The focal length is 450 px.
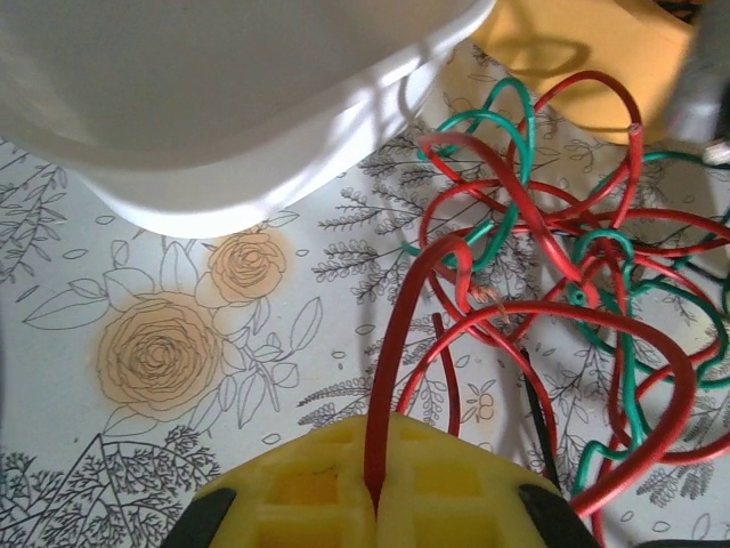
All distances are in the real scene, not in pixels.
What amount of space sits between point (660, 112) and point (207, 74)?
0.185m

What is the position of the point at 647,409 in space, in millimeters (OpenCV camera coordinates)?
(103, 50, 162)

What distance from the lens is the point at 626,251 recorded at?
172 millimetres

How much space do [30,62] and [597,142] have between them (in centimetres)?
24.3

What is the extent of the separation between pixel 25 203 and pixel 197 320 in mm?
76

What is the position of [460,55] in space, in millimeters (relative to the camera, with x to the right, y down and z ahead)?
(44, -106, 213)

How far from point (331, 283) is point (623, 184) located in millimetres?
140

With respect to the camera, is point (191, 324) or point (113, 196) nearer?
point (113, 196)

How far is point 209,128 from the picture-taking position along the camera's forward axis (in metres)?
0.176

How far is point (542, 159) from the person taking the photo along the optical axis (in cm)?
19.8

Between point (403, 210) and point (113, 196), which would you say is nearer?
point (113, 196)

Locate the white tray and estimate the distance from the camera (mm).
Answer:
(228, 148), 102 mm

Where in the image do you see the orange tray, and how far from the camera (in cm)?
[570, 69], 18.0 cm

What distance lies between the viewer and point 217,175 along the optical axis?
0.354 ft

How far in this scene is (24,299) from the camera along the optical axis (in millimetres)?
146

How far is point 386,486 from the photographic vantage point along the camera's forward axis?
0.064 m

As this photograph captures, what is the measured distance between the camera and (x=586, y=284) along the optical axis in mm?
156

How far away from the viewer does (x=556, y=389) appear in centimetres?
16.1

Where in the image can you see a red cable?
(386,388)

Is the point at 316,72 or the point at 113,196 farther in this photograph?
the point at 316,72
